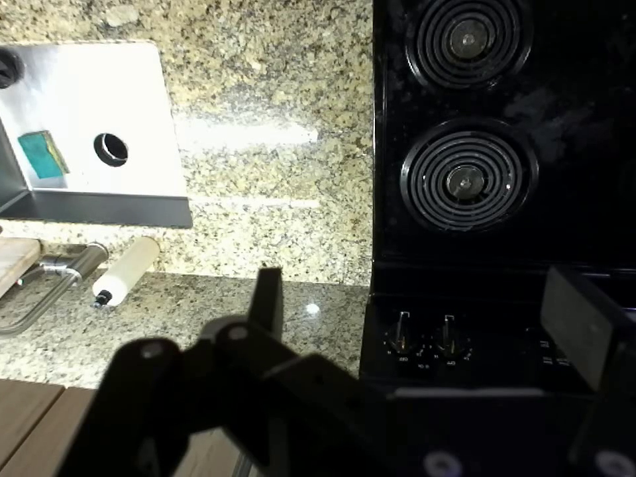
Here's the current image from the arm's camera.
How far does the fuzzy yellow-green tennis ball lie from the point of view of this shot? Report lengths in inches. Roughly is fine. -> No fuzzy yellow-green tennis ball in view.
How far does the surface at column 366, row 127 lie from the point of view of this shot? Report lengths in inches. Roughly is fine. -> 33 in.
